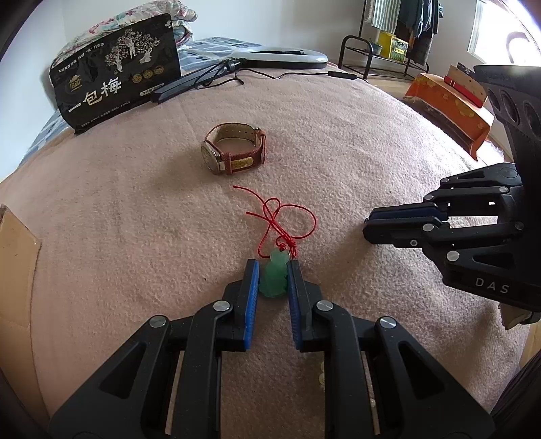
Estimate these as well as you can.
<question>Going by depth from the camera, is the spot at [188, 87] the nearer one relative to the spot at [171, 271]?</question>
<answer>Nope.</answer>
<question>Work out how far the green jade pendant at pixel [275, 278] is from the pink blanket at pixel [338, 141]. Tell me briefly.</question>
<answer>Roughly 0.164 metres.</answer>
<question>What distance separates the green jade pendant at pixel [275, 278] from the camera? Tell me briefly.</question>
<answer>Somewhere near 0.116 metres.</answer>
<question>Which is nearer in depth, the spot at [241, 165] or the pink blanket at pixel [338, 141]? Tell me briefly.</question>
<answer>Looks like the spot at [241, 165].</answer>
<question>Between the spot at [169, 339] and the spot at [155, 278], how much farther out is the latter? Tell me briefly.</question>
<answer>0.054 metres.</answer>
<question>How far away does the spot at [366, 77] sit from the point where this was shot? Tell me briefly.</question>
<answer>About 1.397 metres from the camera.</answer>
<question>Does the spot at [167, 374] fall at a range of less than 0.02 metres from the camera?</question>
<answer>Nope.</answer>
